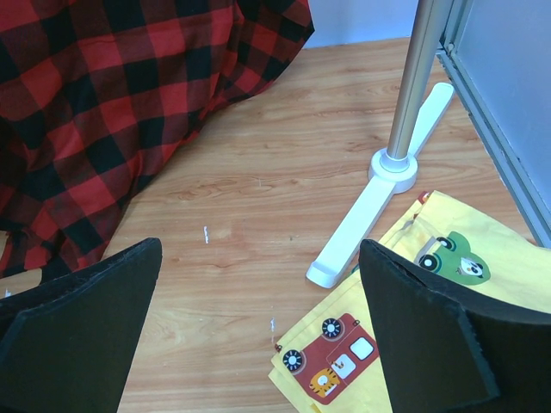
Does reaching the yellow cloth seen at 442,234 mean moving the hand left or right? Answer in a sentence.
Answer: The answer is right.
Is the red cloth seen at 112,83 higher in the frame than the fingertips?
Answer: Yes.
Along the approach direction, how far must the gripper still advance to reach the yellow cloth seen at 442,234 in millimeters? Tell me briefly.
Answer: Estimated 133mm.
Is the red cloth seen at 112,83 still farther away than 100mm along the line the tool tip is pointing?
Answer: Yes.
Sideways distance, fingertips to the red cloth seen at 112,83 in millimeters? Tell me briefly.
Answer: Close to 187mm to the left.
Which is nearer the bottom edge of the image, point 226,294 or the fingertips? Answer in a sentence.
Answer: Point 226,294 is nearer the bottom of the image than the fingertips.
